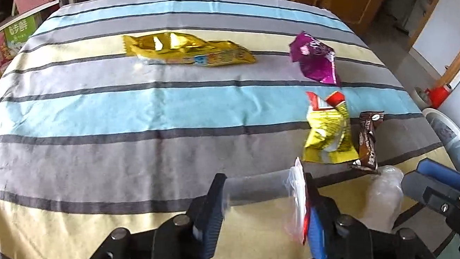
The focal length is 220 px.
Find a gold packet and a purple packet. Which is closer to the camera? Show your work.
Gold packet: pixel (187, 50), depth ≈ 17.1 cm
Purple packet: pixel (315, 59), depth ≈ 19.7 cm
Compare the depths: 17.1 < 19.7
Closer: gold packet
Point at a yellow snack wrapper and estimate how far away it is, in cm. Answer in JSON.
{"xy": [328, 133], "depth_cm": 15.0}
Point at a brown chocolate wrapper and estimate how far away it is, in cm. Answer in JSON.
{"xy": [368, 140], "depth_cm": 16.0}
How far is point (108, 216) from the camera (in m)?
0.093
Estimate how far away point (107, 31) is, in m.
0.201
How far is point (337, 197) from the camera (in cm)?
13.9
